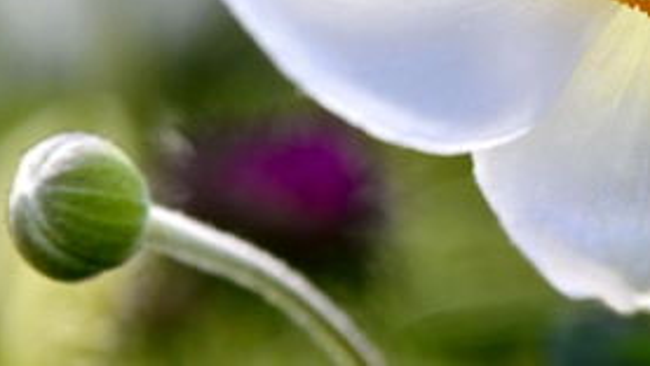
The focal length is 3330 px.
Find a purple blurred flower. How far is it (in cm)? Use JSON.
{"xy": [280, 188], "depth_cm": 34.7}
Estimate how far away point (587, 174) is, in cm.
26.4
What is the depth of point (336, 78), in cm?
25.5
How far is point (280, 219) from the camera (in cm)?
34.6
